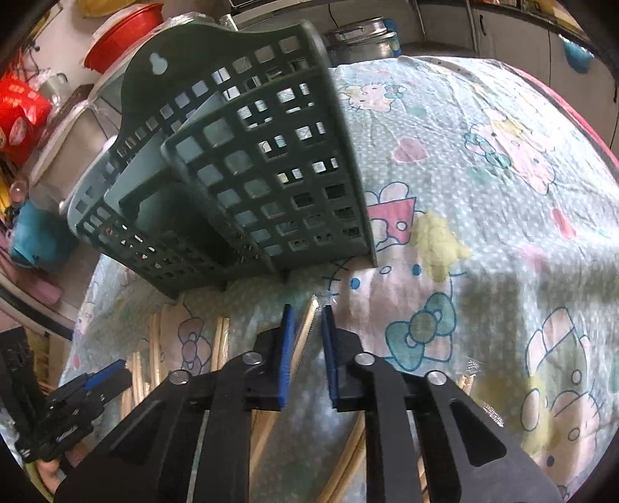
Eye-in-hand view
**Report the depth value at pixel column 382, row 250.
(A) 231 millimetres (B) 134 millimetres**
(B)

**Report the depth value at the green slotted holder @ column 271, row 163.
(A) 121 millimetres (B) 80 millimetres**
(B)

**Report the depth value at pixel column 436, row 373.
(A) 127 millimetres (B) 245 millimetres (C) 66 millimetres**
(C)

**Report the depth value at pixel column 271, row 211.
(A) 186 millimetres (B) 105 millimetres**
(B)

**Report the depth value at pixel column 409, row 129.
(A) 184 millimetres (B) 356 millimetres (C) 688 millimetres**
(A)

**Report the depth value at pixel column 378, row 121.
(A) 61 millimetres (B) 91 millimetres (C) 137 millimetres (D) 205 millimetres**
(D)

